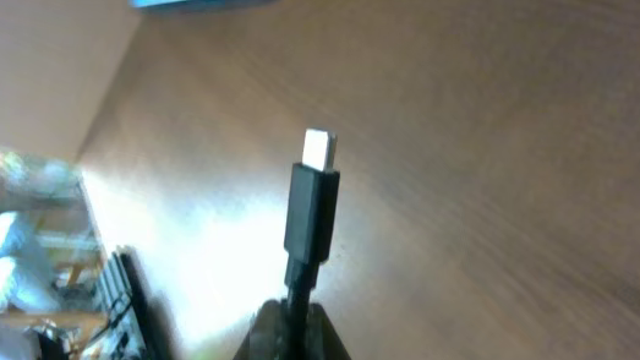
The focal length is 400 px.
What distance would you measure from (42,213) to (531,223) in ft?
8.894

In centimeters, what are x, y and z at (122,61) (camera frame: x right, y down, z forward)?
(-38.9, -23.3, 75.7)

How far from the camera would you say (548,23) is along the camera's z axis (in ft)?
0.888

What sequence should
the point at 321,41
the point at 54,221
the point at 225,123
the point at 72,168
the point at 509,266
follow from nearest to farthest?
the point at 509,266, the point at 321,41, the point at 225,123, the point at 72,168, the point at 54,221

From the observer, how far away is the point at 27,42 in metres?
0.655

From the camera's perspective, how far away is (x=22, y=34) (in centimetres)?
64.5

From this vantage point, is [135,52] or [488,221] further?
[135,52]

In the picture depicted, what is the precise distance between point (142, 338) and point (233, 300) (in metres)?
0.147

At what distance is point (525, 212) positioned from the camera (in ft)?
0.835

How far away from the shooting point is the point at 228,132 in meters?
0.476

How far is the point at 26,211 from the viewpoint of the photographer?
2222 millimetres

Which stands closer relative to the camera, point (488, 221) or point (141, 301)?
point (488, 221)

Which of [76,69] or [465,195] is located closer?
[465,195]

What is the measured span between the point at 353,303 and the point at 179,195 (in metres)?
0.300

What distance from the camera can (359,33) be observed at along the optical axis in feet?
1.236

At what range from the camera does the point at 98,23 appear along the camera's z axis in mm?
700

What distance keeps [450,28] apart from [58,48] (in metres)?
0.695

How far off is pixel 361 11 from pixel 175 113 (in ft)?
1.056

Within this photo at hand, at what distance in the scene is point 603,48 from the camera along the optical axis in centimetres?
24.7

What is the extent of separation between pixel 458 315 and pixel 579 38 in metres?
0.193

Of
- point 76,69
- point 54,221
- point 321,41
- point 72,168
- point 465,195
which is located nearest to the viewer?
point 465,195

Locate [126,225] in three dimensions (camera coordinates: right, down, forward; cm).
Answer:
(-29.7, 7.1, 59.4)

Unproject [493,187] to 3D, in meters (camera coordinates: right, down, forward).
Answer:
(0.115, 0.005, 0.270)
